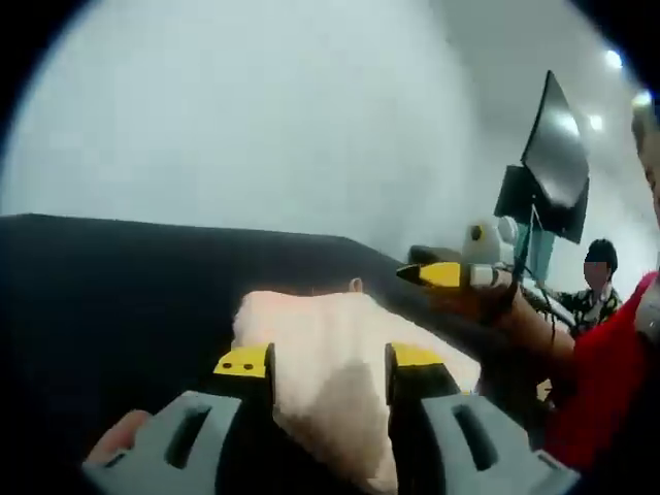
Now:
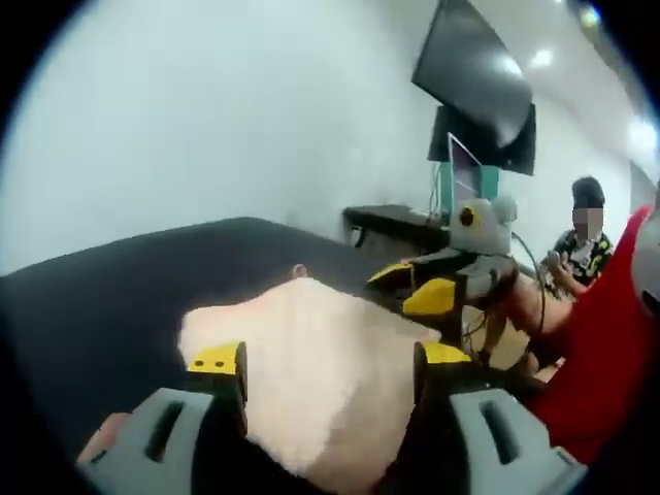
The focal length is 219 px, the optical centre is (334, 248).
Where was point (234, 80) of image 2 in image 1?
[372, 104]
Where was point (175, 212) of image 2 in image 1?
[296, 212]
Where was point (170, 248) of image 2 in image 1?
[309, 249]
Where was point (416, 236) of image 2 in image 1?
hidden
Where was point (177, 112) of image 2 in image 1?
[323, 116]
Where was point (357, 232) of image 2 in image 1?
hidden
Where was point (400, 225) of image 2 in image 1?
hidden
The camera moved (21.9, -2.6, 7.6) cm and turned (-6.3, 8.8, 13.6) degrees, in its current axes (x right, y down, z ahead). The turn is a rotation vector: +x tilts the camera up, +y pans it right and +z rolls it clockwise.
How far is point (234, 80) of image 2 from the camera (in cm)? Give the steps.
Match in image 1: (372, 104)
Lens distortion: too large to triangulate
Estimated depth ~ 46.7 cm
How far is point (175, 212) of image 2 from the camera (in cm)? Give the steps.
Match in image 1: (296, 212)
Lens distortion: too large to triangulate
Estimated depth ~ 48.9 cm
